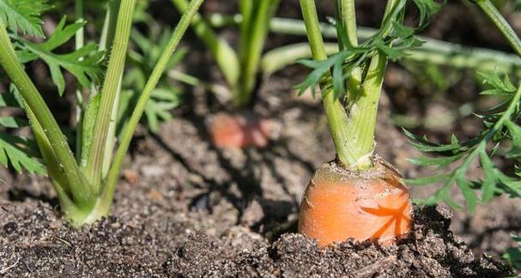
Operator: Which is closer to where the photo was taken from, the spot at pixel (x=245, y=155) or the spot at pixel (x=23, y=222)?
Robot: The spot at pixel (x=23, y=222).
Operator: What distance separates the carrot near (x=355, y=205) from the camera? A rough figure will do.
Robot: 426 mm.
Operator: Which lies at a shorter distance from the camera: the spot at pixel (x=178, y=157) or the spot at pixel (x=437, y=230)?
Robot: The spot at pixel (x=437, y=230).
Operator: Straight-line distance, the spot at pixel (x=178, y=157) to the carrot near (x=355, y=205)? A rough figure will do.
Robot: 168 mm.
